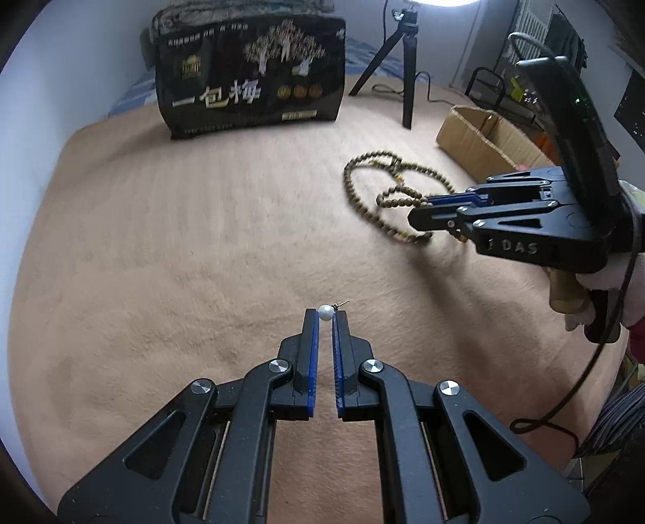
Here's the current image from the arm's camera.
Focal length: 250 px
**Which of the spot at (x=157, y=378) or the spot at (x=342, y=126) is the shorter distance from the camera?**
The spot at (x=157, y=378)

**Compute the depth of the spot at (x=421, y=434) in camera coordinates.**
48 mm

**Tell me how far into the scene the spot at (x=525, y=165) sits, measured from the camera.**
296 mm

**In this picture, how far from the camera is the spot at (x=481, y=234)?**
116 mm

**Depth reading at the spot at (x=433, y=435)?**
57 mm

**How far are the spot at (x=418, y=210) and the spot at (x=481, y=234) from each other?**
64 mm

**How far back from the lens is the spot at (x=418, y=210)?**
175 mm

